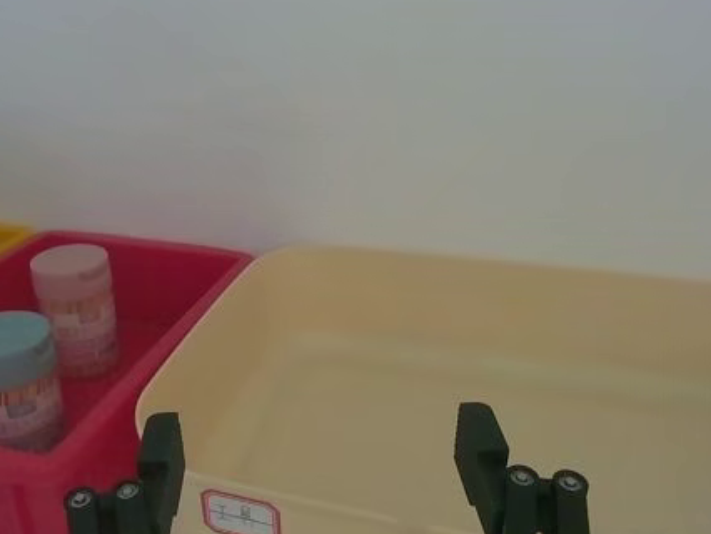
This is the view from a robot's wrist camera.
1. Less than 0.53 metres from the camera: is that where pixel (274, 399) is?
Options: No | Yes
Yes
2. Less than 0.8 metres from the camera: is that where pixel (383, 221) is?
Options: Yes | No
Yes
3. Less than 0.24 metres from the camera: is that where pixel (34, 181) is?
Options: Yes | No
No
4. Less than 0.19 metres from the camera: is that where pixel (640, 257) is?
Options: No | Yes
No
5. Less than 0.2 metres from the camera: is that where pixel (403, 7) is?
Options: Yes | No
No
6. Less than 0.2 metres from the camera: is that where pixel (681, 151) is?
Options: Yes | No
No
